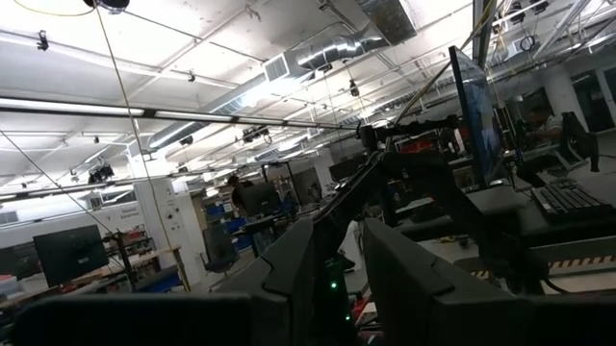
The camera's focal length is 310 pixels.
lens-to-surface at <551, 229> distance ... 89 cm
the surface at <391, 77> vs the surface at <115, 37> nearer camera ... The surface at <115, 37>
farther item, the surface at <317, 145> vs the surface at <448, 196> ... The surface at <317, 145>
